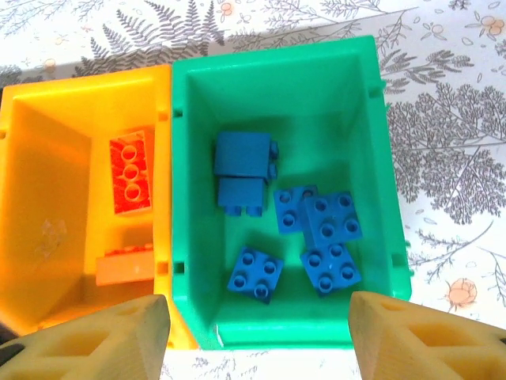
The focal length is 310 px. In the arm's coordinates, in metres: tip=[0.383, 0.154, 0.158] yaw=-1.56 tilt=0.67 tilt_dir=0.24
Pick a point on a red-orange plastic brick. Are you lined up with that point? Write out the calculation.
Red-orange plastic brick: pixel (132, 181)
Where the gripper would land, going straight down: (290, 277)
Gap right in the image ≈ -0.118 m
Gap up in the image ≈ 0.073 m
Image right, in the arm's axes = (cos(yaw), sin(yaw)) = (cos(-1.56), sin(-1.56)) = (0.011, -1.000)
Image up, in the arm's axes = (-sin(yaw), cos(yaw)) = (1.000, 0.011)
Move = gap right × image right + gap up × image up = -0.118 × (0.011, -1.000) + 0.073 × (1.000, 0.011) = (0.072, 0.119) m
New position = tip + move = (0.383, 0.154) + (0.072, 0.119) = (0.455, 0.273) m
Distance to move = √(0.072² + 0.119²) = 0.139 m
Lined up (within 0.02 m)? 0.139 ≥ 0.02, so no
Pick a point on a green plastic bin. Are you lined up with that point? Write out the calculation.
Green plastic bin: pixel (313, 95)
Where the gripper would land, going straight down: (290, 277)
Gap right in the image ≈ 0.023 m
Gap up in the image ≈ 0.124 m
Image right, in the arm's axes = (cos(yaw), sin(yaw)) = (cos(-1.56), sin(-1.56)) = (0.011, -1.000)
Image up, in the arm's axes = (-sin(yaw), cos(yaw)) = (1.000, 0.011)
Move = gap right × image right + gap up × image up = 0.023 × (0.011, -1.000) + 0.124 × (1.000, 0.011) = (0.124, -0.022) m
New position = tip + move = (0.383, 0.154) + (0.124, -0.022) = (0.507, 0.132) m
Distance to move = √(0.124² + (-0.022)²) = 0.126 m
Lined up (within 0.02 m)? 0.126 ≥ 0.02, so no
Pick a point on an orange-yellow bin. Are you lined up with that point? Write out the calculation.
Orange-yellow bin: pixel (60, 225)
Where the gripper would land, going straight down: (290, 277)
Gap right in the image ≈ -0.171 m
Gap up in the image ≈ 0.040 m
Image right, in the arm's axes = (cos(yaw), sin(yaw)) = (cos(-1.56), sin(-1.56)) = (0.011, -1.000)
Image up, in the arm's axes = (-sin(yaw), cos(yaw)) = (1.000, 0.011)
Move = gap right × image right + gap up × image up = -0.171 × (0.011, -1.000) + 0.040 × (1.000, 0.011) = (0.038, 0.171) m
New position = tip + move = (0.383, 0.154) + (0.038, 0.171) = (0.421, 0.325) m
Distance to move = √(0.038² + 0.171²) = 0.175 m
Lined up (within 0.02 m)? 0.175 ≥ 0.02, so no
